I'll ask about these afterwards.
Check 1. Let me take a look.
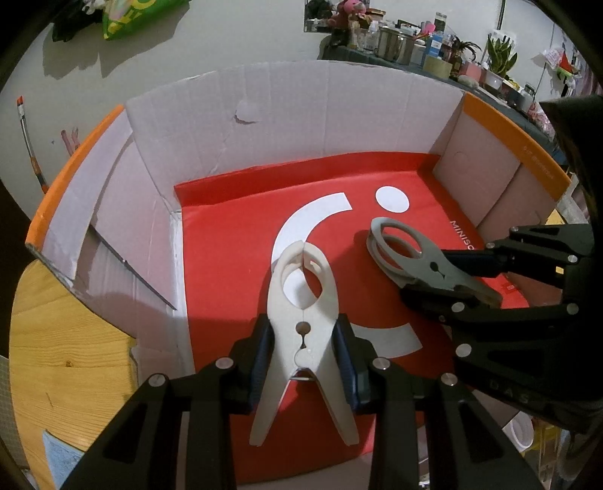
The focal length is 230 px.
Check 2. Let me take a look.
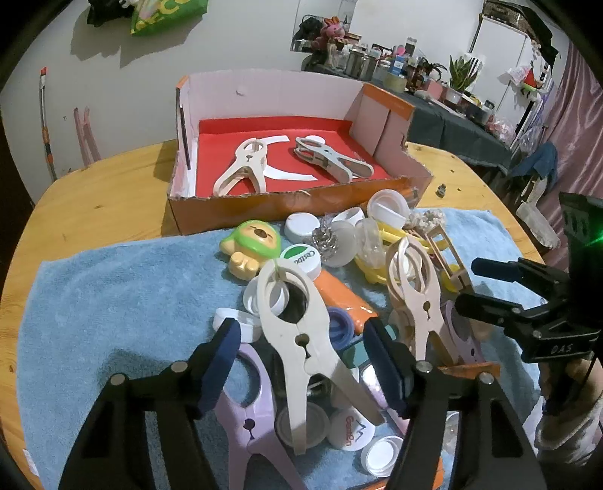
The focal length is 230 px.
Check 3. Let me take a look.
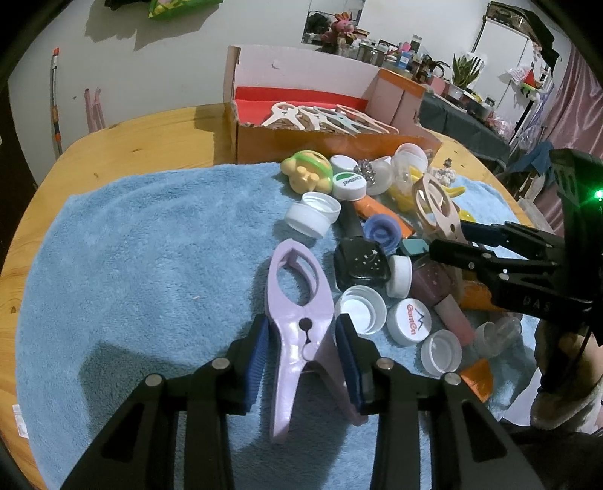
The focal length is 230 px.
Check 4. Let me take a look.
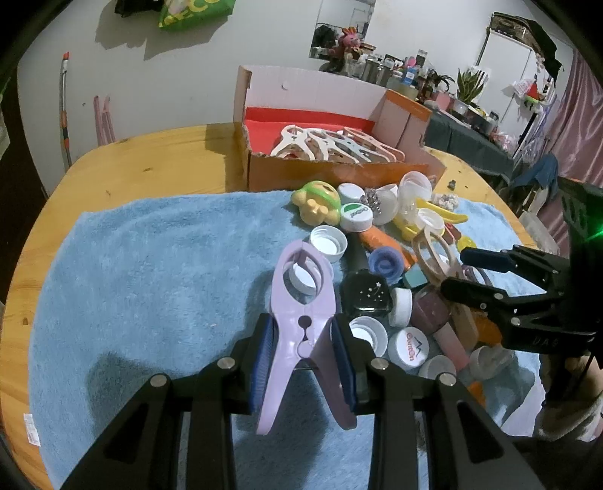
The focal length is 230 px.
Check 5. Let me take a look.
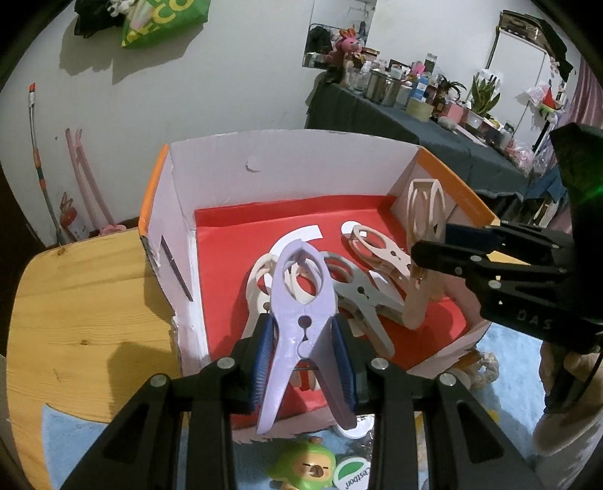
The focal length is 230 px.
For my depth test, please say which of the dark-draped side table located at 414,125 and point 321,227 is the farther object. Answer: dark-draped side table located at 414,125
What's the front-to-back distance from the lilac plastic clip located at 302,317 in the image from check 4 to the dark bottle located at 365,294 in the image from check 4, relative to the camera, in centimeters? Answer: 3.7
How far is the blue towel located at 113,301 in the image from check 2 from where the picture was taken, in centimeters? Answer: 13.9
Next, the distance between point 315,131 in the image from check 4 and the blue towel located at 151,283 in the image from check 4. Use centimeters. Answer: 28.9
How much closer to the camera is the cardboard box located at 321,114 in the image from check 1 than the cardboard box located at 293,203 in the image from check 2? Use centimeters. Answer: 5.9
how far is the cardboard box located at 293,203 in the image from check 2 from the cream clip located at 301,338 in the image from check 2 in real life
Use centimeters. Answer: 11.7
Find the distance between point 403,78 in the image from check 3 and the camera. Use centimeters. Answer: 26.9
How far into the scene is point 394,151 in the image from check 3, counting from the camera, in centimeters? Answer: 23.5
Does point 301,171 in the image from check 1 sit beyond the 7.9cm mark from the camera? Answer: yes
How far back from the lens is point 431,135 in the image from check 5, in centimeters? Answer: 53.0
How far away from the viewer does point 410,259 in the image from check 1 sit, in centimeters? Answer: 13.2
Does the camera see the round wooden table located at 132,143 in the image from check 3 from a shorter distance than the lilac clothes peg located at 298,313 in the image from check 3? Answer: no
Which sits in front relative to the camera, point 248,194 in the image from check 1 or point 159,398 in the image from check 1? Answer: point 159,398 in the image from check 1
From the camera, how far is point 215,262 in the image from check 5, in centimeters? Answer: 21.8
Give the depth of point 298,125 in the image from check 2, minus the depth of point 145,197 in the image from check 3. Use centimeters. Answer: 16.7
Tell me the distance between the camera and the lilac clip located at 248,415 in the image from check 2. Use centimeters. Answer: 10.6
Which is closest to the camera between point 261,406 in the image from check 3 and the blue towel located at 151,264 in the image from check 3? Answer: point 261,406 in the image from check 3
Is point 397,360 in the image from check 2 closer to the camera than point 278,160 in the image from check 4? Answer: yes
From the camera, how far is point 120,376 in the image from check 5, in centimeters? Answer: 13.7
